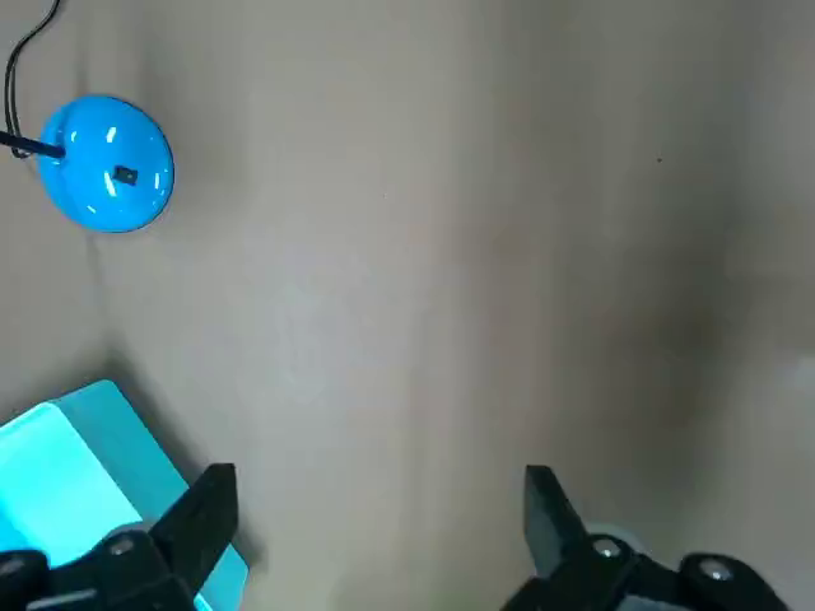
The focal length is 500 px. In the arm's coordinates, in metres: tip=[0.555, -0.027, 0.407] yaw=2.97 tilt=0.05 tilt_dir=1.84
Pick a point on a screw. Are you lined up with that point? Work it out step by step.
Screw: pixel (711, 567)
Where the gripper would land: (400, 295)
Gap right in the image ≈ 0.063 m
Gap up in the image ≈ 0.015 m, ignoring height (the point only appears below the landing spot because of the viewpoint)
Image right, in the arm's axes = (cos(yaw), sin(yaw)) = (cos(2.97), sin(2.97)) = (-0.985, 0.171)
Image up, in the arm's axes = (-sin(yaw), cos(yaw)) = (-0.171, -0.985)
Move = gap right × image right + gap up × image up = 0.063 × (-0.985, 0.171) + 0.015 × (-0.171, -0.985) = (-0.065, -0.004) m
Goal = tip + move = (0.555, -0.027) + (-0.065, -0.004) = (0.490, -0.031) m
Length of the move = √((-0.065)² + (-0.004)²) = 0.065 m
Lined up (within 0.02 m)? 0.065 ≥ 0.02, so no
